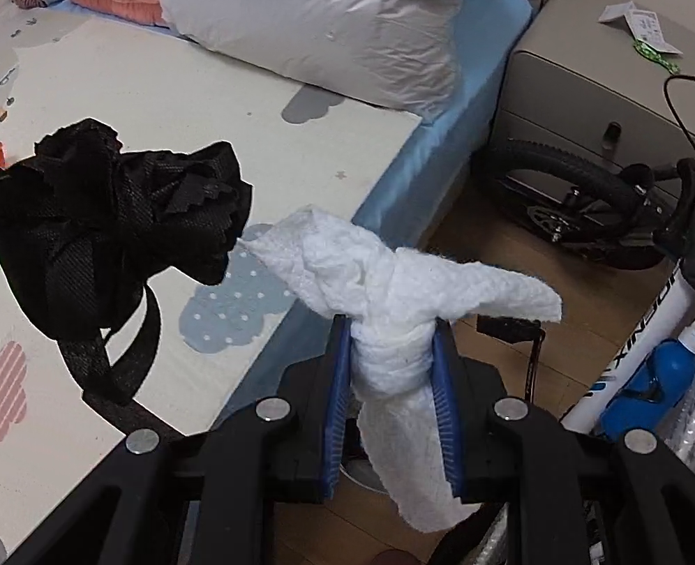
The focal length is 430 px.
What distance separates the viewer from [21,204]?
0.14 metres

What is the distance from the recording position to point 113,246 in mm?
151

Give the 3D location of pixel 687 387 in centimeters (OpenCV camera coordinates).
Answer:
(39.8, 14.5, 38.5)

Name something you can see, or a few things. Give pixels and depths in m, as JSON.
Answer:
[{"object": "grey nightstand", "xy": [599, 65], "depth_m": 0.569}]

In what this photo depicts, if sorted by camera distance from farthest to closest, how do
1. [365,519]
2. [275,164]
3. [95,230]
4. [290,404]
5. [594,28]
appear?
[365,519]
[594,28]
[275,164]
[95,230]
[290,404]

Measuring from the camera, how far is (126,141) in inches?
22.23

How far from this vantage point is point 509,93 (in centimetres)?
69.3

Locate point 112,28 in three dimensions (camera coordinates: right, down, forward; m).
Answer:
(-0.537, -0.527, 0.717)

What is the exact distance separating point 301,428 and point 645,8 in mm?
1077

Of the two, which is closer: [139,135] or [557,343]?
[139,135]

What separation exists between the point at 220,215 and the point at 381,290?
80mm

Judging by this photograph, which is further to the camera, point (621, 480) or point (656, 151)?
point (656, 151)

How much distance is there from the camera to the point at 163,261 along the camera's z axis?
16.3 centimetres

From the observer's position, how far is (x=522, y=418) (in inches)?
2.88

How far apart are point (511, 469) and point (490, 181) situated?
0.87 m

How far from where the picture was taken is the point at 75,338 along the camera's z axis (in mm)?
144

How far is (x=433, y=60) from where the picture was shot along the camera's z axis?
1.589ft

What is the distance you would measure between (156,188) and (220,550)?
5.67 inches
